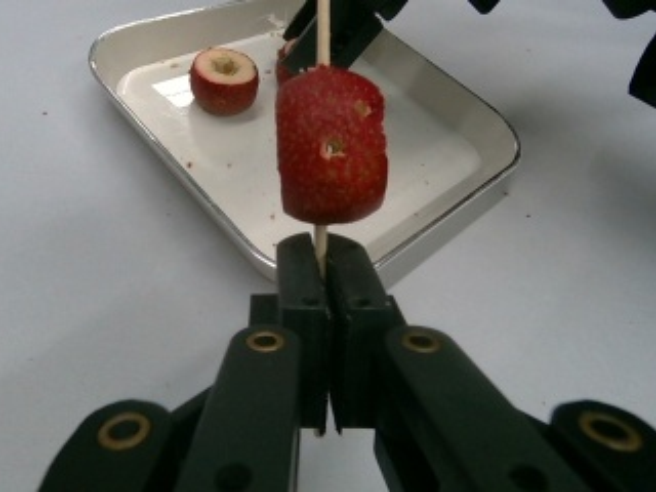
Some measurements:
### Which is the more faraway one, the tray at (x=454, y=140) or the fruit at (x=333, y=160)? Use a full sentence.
Of the tray at (x=454, y=140) and the fruit at (x=333, y=160), the one with the larger depth is the tray.

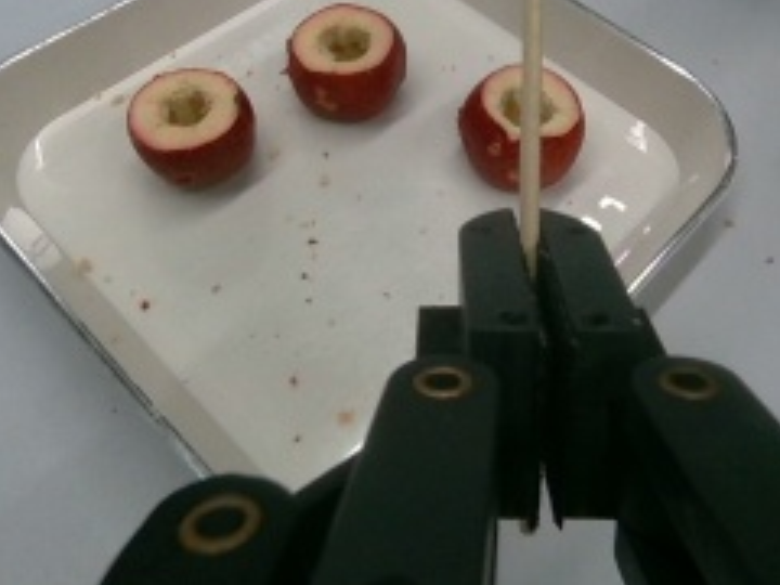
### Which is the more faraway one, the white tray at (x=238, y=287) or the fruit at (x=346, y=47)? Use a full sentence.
Of the white tray at (x=238, y=287) and the fruit at (x=346, y=47), the one with the larger depth is the fruit.

